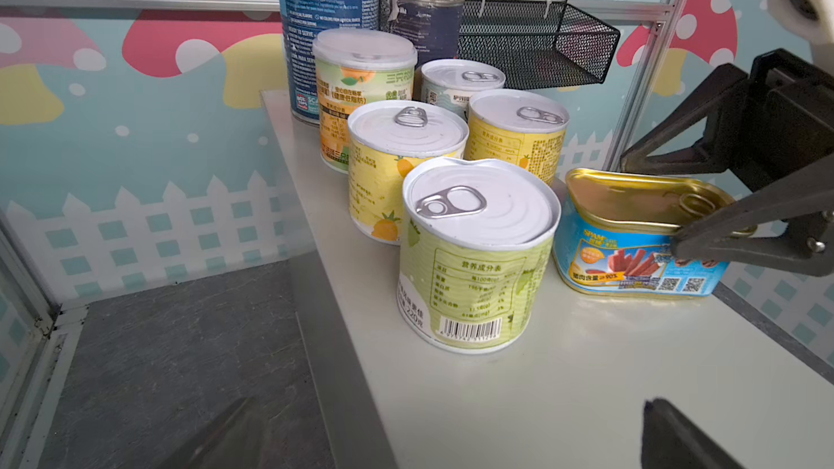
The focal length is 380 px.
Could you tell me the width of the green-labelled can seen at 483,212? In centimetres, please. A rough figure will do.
Roughly 7 centimetres.

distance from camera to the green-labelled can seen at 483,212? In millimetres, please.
Roughly 173 millimetres.

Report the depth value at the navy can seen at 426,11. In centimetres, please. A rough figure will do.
Roughly 35 centimetres.

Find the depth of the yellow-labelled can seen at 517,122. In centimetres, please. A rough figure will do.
Roughly 26 centimetres.

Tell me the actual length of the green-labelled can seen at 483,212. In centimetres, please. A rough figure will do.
Roughly 9 centimetres.

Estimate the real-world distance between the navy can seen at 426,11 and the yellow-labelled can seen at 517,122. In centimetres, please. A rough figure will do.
Roughly 16 centimetres.

